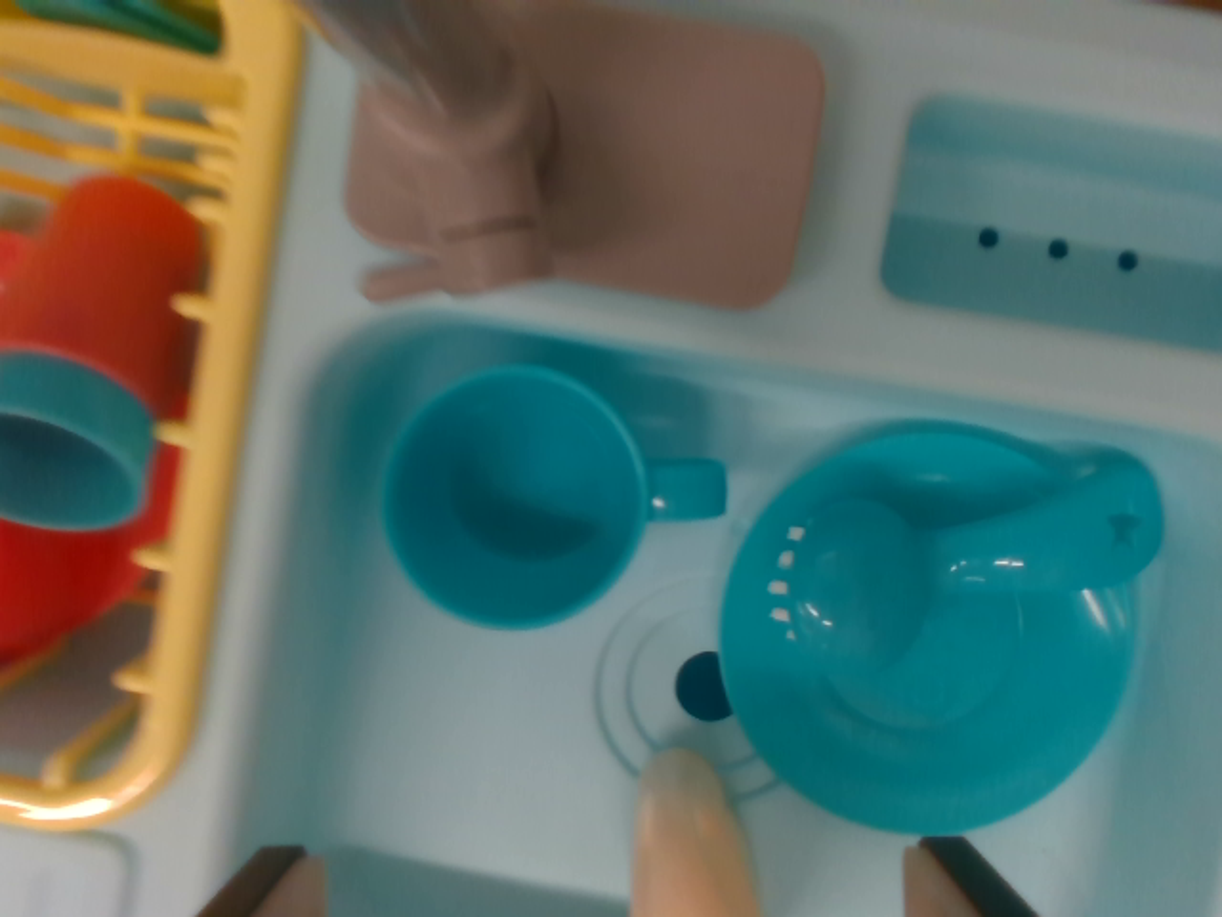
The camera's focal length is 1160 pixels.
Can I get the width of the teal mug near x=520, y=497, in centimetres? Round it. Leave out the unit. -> 6
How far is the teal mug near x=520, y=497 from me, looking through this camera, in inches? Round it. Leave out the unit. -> 12
